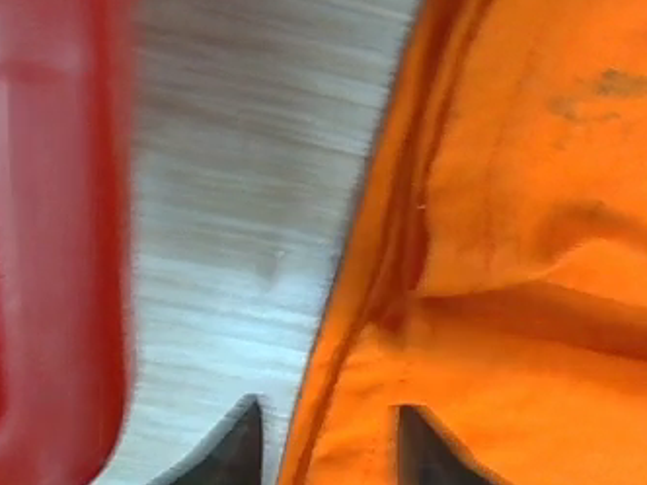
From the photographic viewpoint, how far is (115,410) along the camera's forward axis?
9.0cm

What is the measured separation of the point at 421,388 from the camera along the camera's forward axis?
17.4 centimetres

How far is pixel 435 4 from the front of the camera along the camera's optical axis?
0.147m

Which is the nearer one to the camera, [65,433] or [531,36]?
[65,433]

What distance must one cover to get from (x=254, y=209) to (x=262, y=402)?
0.050m

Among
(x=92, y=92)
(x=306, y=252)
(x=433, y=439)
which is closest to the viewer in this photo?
(x=92, y=92)

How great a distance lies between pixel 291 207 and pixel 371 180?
0.018 meters

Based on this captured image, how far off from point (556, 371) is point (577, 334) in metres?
0.011

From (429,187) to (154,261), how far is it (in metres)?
0.061

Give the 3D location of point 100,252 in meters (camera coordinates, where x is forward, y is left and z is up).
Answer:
(0.082, 0.024, -0.001)

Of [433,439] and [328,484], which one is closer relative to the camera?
[433,439]

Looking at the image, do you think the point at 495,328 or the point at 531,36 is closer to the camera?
the point at 531,36

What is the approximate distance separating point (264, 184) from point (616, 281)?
0.082 metres

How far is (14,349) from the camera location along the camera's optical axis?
0.278 feet

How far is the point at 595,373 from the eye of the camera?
0.181m

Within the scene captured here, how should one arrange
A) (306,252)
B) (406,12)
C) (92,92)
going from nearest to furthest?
(92,92), (406,12), (306,252)

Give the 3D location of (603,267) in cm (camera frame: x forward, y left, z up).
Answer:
(16.9, -6.2, -0.6)

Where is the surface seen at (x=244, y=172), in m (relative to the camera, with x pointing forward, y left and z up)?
(0.160, 0.016, 0.014)

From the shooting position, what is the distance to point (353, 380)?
17.6 centimetres

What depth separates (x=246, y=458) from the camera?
0.113 meters

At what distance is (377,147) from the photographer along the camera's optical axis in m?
0.158

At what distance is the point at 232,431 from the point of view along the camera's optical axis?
0.416ft

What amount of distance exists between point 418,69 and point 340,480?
100 mm
